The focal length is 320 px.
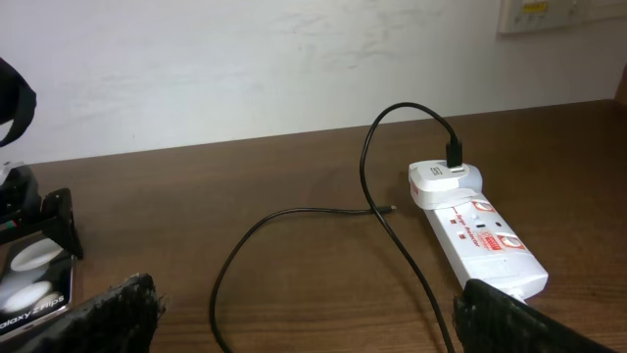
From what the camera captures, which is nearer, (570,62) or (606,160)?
(606,160)

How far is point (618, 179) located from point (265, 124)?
0.533 metres

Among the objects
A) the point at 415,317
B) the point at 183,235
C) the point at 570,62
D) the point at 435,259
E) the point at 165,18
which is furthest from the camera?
the point at 570,62

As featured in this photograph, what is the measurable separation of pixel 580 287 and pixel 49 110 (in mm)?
824

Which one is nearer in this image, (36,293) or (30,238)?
(36,293)

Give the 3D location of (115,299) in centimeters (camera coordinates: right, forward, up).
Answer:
(-4.7, 7.6, -3.0)

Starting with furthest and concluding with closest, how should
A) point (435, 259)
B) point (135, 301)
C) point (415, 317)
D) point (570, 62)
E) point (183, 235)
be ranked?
point (570, 62) → point (183, 235) → point (435, 259) → point (415, 317) → point (135, 301)

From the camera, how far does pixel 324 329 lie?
26.4cm

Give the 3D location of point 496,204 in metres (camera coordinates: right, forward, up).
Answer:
(0.222, 0.378, -0.035)

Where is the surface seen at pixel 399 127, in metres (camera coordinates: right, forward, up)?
(0.167, 0.599, 0.089)

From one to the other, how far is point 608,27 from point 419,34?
1.072ft

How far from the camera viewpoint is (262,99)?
59.3 centimetres

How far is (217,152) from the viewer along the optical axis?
59.7 cm

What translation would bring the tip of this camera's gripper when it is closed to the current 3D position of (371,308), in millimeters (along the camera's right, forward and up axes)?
(54, 182, -81)

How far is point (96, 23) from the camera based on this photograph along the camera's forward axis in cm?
52.0

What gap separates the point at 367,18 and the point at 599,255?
0.445m

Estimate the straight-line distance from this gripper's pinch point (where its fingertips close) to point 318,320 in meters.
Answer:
0.200

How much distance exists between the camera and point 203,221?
41.4 centimetres

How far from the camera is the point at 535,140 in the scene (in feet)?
1.640

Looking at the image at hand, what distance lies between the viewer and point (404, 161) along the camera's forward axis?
491 millimetres

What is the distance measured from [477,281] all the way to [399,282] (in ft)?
0.734

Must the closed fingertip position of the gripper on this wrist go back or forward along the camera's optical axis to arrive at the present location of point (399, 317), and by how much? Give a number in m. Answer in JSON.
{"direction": "forward", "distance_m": 0.172}

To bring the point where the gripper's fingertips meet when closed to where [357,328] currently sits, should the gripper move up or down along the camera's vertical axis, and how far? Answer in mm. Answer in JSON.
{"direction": "down", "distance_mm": 92}

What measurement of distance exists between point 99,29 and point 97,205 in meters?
0.293

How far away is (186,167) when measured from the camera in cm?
55.8

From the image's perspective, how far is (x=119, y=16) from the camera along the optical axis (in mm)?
516
